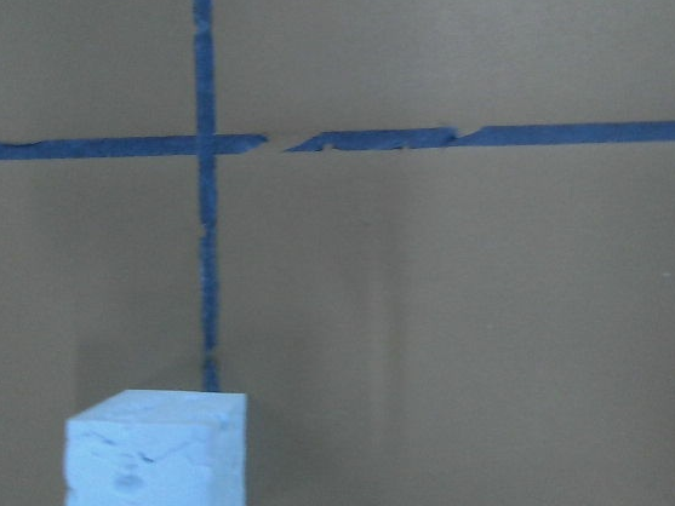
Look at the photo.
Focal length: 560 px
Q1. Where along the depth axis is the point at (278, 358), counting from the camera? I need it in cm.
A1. approximately 28.5 centimeters

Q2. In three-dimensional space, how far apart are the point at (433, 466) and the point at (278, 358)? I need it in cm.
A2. approximately 9.4 centimeters

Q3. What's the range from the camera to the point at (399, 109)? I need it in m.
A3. approximately 0.283 meters

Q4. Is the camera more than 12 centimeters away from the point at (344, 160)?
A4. yes

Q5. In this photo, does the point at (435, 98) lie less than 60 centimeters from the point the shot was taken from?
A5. yes

